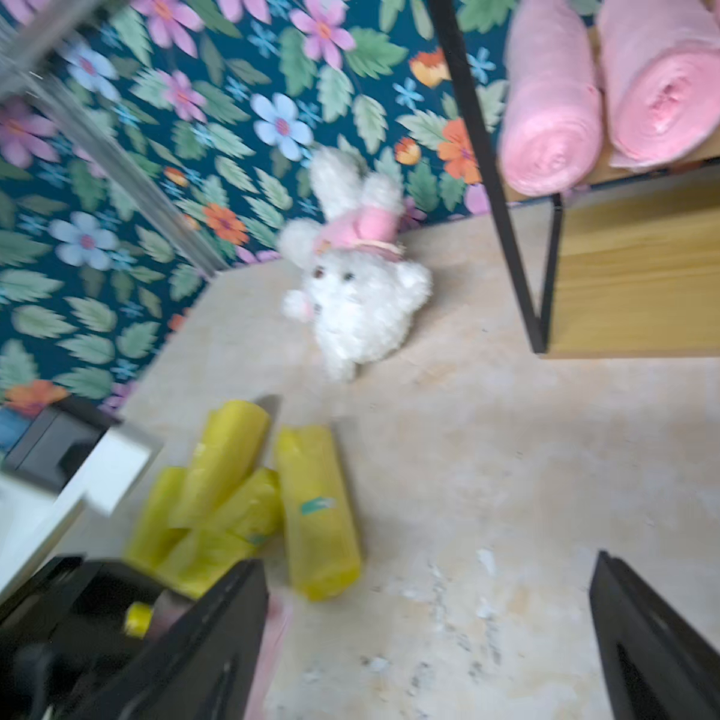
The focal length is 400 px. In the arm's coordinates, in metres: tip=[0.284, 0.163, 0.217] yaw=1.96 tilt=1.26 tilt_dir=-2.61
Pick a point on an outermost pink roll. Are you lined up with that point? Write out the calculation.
Outermost pink roll: at (552, 121)
Where the gripper would land if lowered vertically: (577, 691)
Error right in the image ≈ 0.068 m, after correcting for the viewing angle (in raw pixels, the point is left of the landing spot)
Error up in the image ≈ 0.183 m
Image right, in the arm's axes = (cos(yaw), sin(yaw)) = (cos(1.96), sin(1.96)) = (-0.379, 0.925)
Image up, in the arm's axes = (-sin(yaw), cos(yaw)) = (-0.925, -0.379)
Move = error right × image right + error up × image up = 0.068 × (-0.379, 0.925) + 0.183 × (-0.925, -0.379) = (-0.195, -0.006) m
New position = tip + move = (0.284, 0.163) + (-0.195, -0.006) = (0.089, 0.157) m
Length of the move = √((-0.195)² + (-0.006)²) = 0.195 m
Lined up (within 0.02 m)? 0.195 ≥ 0.02, so no
